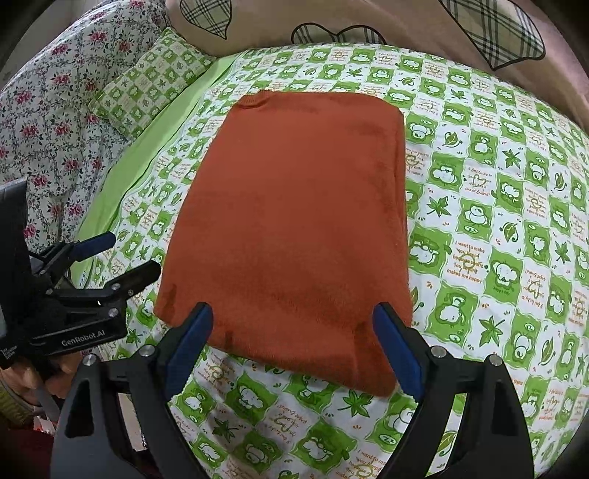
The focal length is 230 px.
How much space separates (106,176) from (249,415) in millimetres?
625

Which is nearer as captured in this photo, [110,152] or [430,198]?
[430,198]

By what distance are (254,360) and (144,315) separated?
160 millimetres

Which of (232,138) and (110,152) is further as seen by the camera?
(110,152)

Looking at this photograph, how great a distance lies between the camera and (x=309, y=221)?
177 mm

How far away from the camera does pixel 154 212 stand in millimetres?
296

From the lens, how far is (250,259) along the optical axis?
17.9cm

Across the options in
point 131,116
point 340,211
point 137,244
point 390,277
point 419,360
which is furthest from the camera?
point 131,116

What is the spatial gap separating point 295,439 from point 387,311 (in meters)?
0.135

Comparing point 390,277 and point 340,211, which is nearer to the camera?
point 390,277

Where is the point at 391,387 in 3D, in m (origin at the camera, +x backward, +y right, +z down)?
(-0.121, 0.066, 0.095)

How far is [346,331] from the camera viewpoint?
0.475ft

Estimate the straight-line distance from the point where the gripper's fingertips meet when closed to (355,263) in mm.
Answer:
56

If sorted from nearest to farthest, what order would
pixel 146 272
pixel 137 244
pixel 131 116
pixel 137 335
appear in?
pixel 146 272, pixel 137 335, pixel 137 244, pixel 131 116

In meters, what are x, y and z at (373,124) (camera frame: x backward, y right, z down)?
(-0.191, 0.078, -0.118)

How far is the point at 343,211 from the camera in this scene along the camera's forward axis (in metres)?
0.172

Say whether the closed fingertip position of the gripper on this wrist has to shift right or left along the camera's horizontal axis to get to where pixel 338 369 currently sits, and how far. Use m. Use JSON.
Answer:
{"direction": "right", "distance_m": 0.030}

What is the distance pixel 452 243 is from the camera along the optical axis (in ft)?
0.532

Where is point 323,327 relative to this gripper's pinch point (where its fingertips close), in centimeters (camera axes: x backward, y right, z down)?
(-2.2, 2.0, 2.0)

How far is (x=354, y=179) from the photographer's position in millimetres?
180

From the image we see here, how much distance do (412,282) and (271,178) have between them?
0.500 feet

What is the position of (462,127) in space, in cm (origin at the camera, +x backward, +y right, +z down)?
(-18.2, 19.7, -13.7)

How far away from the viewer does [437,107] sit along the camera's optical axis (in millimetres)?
200

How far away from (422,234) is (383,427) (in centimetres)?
16.2

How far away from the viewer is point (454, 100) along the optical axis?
192mm

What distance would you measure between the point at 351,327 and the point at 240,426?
138 mm

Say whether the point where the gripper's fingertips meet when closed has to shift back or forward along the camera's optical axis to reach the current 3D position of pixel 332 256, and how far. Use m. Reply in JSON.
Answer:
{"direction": "forward", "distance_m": 0.033}
